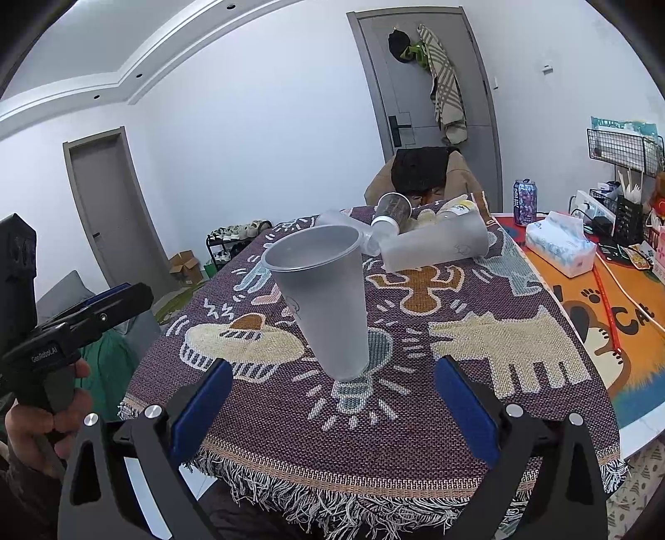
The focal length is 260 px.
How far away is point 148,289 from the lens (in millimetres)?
135

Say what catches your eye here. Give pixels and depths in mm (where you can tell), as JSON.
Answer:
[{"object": "tissue box", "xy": [559, 245]}, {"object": "can", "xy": [525, 201], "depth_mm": 457}]

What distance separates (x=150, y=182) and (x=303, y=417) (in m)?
3.071

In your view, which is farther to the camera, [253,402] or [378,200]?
[378,200]

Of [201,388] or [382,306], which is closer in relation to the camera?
[201,388]

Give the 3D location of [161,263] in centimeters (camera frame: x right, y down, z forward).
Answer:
(-199.6, -24.4, 250.5)

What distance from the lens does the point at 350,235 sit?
0.227m

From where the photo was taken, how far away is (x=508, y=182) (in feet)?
4.642

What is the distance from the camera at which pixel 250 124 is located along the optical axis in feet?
5.640

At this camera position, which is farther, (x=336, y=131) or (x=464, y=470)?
(x=336, y=131)

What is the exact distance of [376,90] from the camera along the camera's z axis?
1.407 m

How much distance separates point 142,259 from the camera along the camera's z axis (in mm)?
2243

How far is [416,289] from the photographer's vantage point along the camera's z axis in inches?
15.00

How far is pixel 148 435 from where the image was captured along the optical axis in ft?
0.168

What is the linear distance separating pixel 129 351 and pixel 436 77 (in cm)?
264.9

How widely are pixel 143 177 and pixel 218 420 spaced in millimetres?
3101

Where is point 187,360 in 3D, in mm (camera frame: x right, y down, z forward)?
(-230, 119, 345)

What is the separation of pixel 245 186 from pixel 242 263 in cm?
172.2
